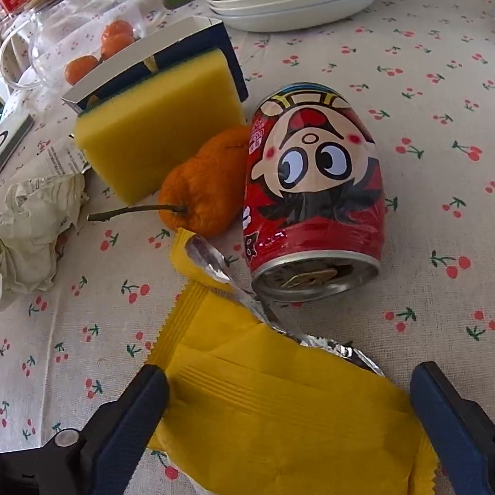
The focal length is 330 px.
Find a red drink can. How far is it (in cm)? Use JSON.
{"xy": [313, 181], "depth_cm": 10.5}
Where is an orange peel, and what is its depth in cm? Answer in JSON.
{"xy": [202, 189], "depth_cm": 14.5}
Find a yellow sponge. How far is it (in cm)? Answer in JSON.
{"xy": [161, 130], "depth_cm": 14.7}
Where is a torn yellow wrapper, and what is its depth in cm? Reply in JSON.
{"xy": [289, 419], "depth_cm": 9.5}
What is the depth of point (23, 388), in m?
0.141
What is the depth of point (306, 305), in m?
0.136
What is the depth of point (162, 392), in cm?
10.1
